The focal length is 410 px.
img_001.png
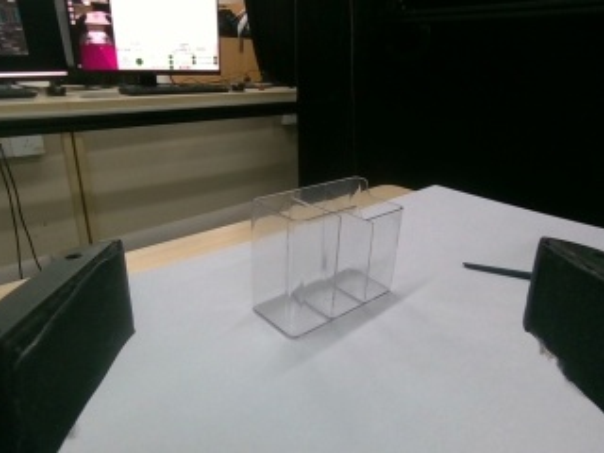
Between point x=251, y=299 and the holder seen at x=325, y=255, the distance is 0.098 metres.
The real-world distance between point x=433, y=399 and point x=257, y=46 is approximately 1.863 metres.
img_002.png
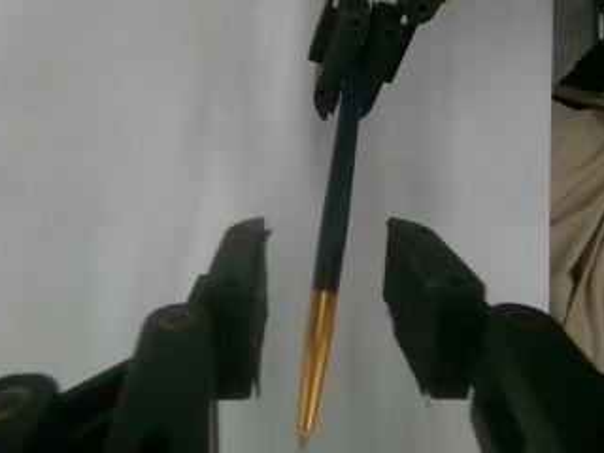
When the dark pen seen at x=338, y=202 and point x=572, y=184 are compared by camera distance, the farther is point x=572, y=184.
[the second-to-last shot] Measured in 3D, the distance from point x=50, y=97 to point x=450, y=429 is 1.474 metres.
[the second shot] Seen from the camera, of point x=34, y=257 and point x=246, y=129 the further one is point x=246, y=129.
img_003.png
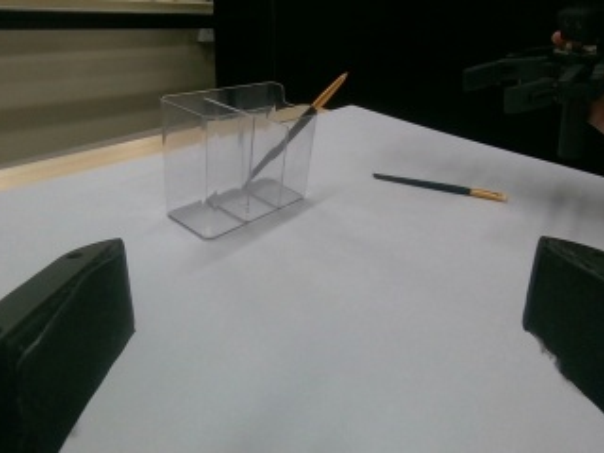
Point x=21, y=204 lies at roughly 0.340 metres from the camera.
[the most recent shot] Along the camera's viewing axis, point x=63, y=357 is 0.067 metres out.
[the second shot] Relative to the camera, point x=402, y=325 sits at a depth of 0.092 metres.
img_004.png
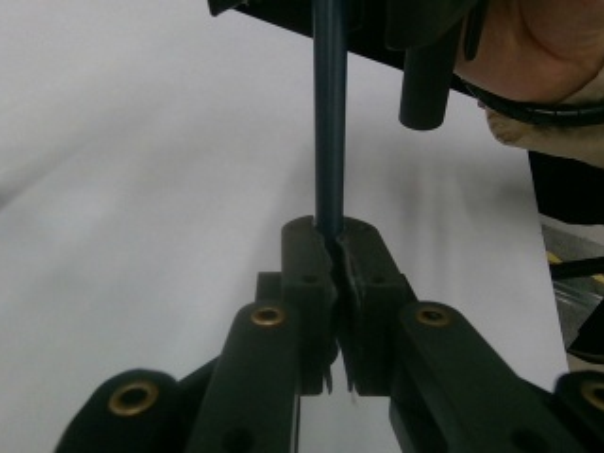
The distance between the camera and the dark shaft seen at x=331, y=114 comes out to 0.092 metres.
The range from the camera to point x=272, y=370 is 0.060 metres.
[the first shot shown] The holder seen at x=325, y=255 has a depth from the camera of 0.318 metres.
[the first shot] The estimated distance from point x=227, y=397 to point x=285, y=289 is 0.090 metres.
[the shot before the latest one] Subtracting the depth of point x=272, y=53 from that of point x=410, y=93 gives -0.325 metres.
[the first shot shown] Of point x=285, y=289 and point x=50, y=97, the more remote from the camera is point x=50, y=97.
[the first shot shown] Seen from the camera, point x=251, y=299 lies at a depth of 0.377 metres.
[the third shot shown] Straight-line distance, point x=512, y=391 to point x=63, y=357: 0.241 metres.
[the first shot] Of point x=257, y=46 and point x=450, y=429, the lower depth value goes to point x=450, y=429.
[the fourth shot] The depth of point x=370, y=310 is 0.080 metres.
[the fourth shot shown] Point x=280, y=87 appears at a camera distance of 0.370 metres.
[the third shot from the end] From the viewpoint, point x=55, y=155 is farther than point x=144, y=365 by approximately 0.117 metres.
